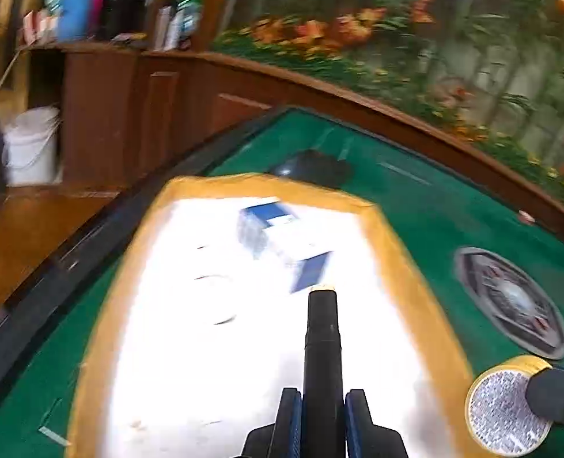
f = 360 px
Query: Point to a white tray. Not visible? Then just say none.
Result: (188, 370)
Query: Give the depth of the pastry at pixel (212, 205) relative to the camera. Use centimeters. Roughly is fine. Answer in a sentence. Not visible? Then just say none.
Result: none
